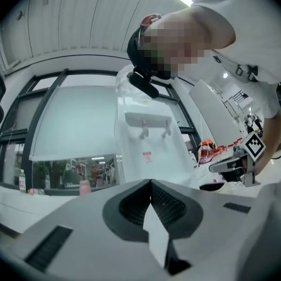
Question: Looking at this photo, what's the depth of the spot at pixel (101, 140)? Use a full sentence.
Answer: The depth at the spot at pixel (101, 140) is 93.7 centimeters.

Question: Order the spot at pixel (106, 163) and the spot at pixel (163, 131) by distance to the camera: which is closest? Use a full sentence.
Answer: Of the spot at pixel (106, 163) and the spot at pixel (163, 131), the shallower in depth is the spot at pixel (163, 131).

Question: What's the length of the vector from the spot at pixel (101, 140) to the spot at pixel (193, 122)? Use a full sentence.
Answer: The vector from the spot at pixel (101, 140) to the spot at pixel (193, 122) has a length of 171.4 centimeters.

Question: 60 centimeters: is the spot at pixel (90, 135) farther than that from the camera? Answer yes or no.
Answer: yes

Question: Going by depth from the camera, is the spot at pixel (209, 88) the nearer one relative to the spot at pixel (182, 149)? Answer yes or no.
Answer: no

